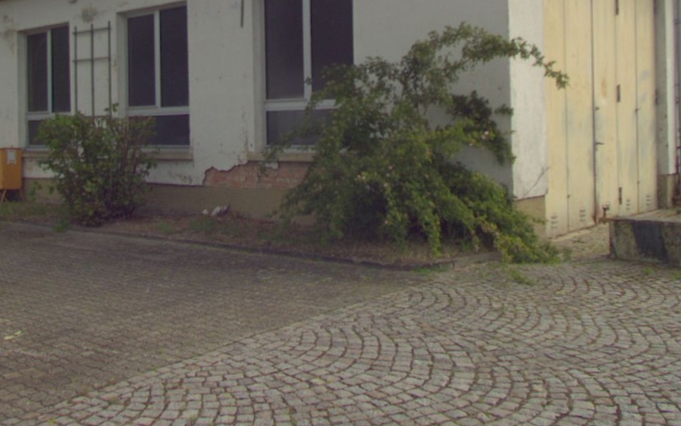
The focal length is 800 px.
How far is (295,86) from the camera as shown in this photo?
10623 millimetres

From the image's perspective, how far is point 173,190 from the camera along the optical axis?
469 inches

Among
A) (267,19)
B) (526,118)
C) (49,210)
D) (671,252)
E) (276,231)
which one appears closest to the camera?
(671,252)

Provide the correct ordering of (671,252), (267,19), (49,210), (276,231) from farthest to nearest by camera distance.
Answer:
(49,210) > (267,19) > (276,231) > (671,252)

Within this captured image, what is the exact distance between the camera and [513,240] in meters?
8.02

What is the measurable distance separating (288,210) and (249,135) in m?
1.16

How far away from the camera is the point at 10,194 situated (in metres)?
14.6

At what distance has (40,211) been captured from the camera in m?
12.2

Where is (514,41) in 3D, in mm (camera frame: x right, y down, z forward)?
(1668, -1614, 7899)

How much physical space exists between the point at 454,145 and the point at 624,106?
17.6 ft

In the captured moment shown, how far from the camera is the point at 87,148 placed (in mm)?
10815

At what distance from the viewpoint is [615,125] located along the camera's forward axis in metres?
11.7

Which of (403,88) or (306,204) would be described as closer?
(306,204)

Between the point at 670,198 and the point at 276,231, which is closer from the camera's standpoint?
the point at 276,231

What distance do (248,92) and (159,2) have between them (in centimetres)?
226

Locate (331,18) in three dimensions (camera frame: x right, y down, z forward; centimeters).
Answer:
(-19, -416, 1757)

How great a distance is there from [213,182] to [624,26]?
6297 mm

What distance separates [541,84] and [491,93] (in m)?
0.74

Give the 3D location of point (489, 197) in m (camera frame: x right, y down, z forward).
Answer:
(1.54, -0.18, 8.73)

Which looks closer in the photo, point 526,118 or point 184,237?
point 526,118

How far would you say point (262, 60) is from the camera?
10.8 meters

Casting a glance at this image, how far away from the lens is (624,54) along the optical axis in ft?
39.2

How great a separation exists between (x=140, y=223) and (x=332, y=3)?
8454mm
